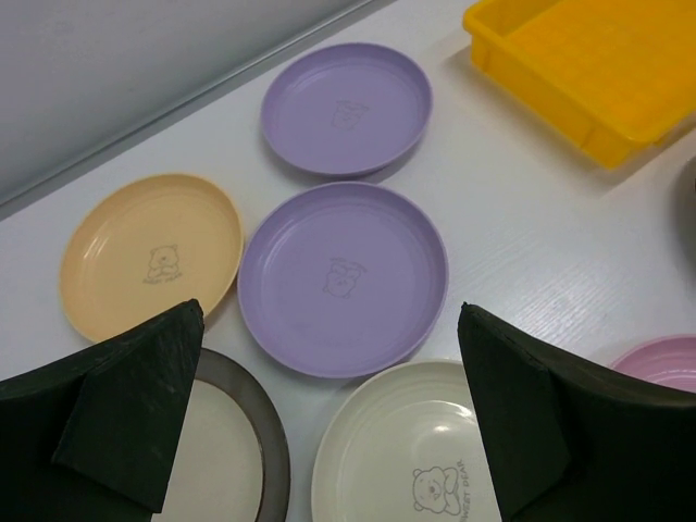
Input: If a spotlight crossed the photo starting at the right edge, would it light the pale orange plate near x=160, y=245 before or after lighting the centre?
Output: after
Input: Where would the pale orange plate near x=160, y=245 land, bottom or top, once the image is given a quarter-turn counterclockwise?
Output: bottom
